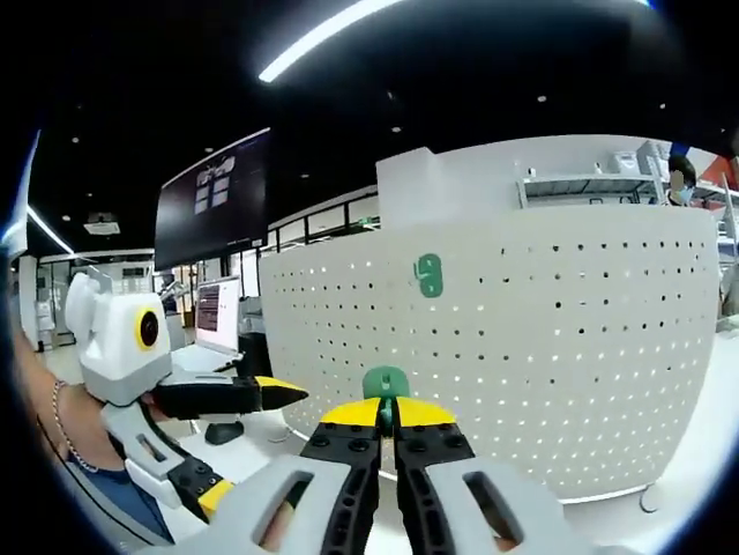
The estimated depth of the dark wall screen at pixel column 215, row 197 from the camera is 571 mm.
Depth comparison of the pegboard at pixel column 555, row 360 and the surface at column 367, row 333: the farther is the surface at column 367, row 333.
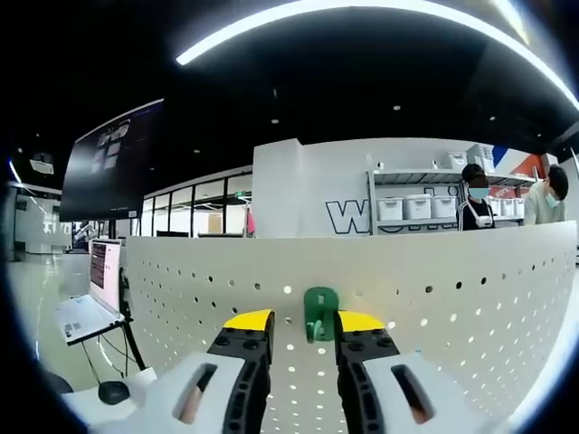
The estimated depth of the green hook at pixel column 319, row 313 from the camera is 124 mm.
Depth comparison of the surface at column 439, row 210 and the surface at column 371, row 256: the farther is the surface at column 439, row 210.
